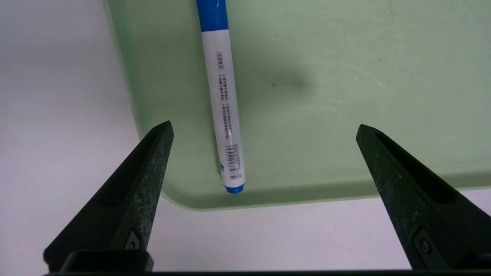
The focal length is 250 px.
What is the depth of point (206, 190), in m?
0.190
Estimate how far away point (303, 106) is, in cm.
16.5
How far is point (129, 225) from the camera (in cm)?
7.4
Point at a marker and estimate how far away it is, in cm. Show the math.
Pixel: (224, 103)
Edges: (210, 97), (236, 94)
Span in the image = sqrt((236 - 210)^2 + (97 - 94)^2) = 26 px
Real span ≈ 1.5 cm
Distance from the camera = focal length * real span / span in the image = 250 * 1.5 / 26 = 14.4 cm
